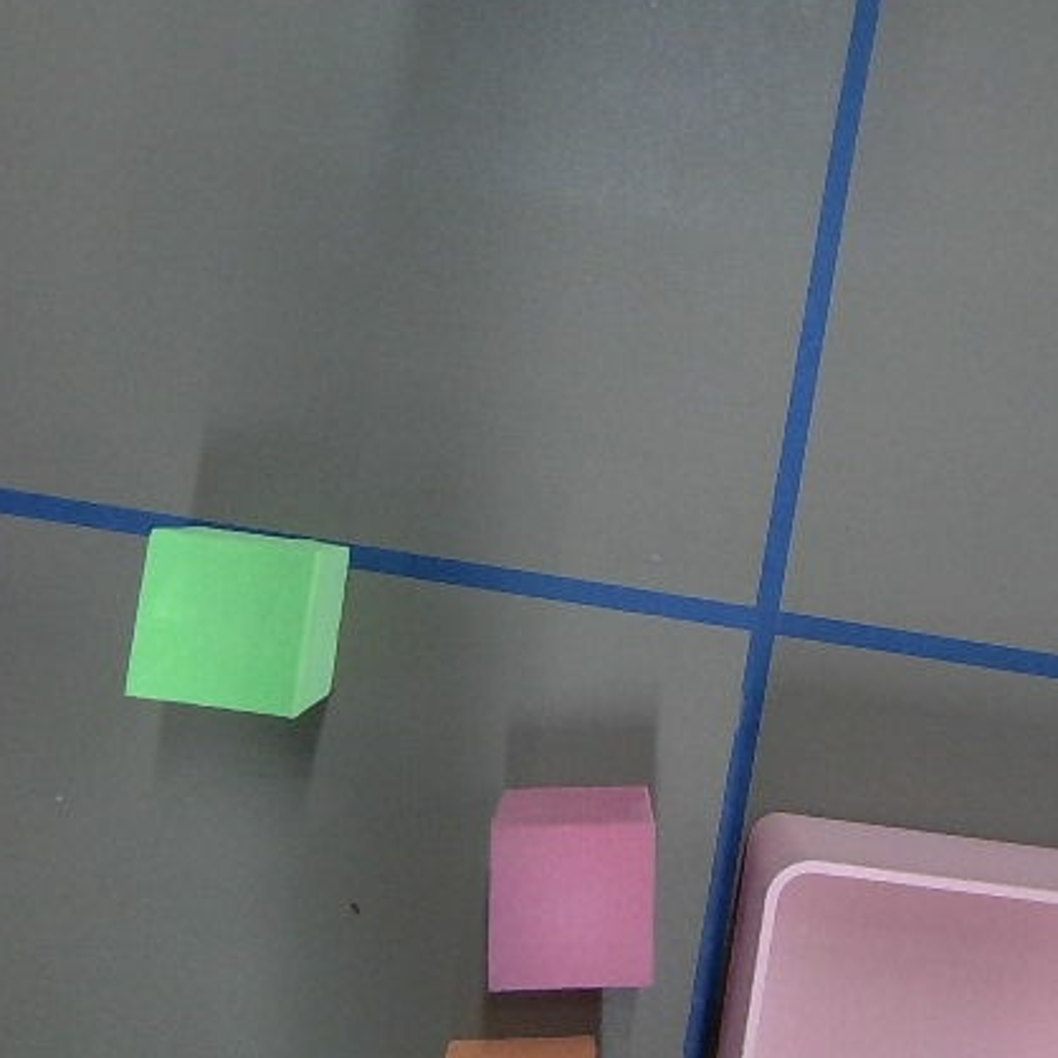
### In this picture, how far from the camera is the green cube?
41.6 cm.

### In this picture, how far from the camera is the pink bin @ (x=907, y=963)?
48.9 cm.

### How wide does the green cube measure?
7.1 cm.

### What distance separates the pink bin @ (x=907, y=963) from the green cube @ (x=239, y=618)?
30.5 cm.

